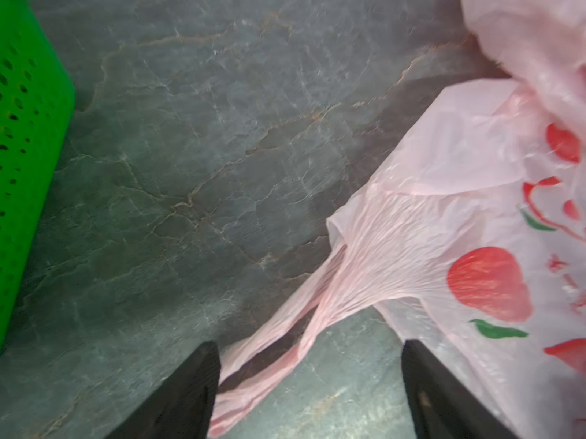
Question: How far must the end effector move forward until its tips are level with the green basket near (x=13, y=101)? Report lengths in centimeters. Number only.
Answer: 6.9

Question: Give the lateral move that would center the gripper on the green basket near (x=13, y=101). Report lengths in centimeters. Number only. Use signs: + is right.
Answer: -14.3

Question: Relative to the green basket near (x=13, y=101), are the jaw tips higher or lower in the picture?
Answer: lower

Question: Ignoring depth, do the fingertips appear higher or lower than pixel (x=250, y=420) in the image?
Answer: higher

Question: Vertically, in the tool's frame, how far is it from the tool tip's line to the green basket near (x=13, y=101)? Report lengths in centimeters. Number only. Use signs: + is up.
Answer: +8.1

